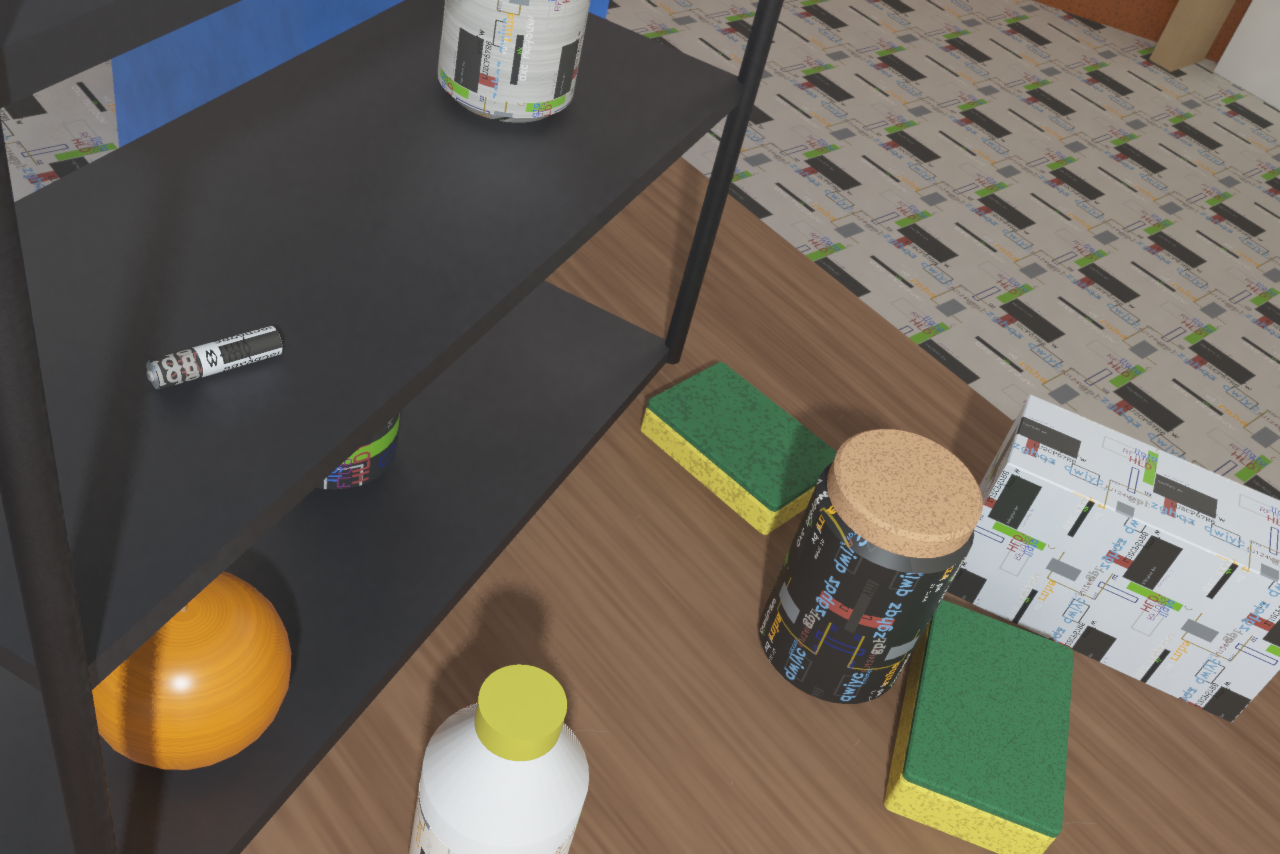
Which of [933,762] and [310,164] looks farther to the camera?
[933,762]

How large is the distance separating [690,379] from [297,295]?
1.042 ft

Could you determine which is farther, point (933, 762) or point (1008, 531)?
point (1008, 531)

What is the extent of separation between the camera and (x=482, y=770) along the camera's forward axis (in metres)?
0.43

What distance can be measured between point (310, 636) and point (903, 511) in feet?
0.90

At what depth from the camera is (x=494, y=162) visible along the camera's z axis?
0.57m

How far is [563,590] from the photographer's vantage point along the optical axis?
25.53 inches

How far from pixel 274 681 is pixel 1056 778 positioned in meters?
0.35

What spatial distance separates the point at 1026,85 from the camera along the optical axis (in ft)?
10.35

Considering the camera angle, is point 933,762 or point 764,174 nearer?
point 933,762

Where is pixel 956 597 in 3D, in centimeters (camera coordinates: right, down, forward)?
(17.4, 9.4, 70.0)

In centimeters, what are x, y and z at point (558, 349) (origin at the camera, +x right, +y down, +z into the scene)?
(-4.9, -4.7, 76.7)

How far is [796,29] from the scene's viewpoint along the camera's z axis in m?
3.12

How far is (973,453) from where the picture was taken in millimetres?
792

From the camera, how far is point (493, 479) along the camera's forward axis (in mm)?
679

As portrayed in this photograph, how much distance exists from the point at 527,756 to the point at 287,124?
0.30 m

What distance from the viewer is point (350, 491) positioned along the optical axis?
0.65 m

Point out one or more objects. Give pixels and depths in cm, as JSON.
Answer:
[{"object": "box", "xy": [1129, 558], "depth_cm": 63.8}, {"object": "sponge", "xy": [984, 733], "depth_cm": 59.5}]
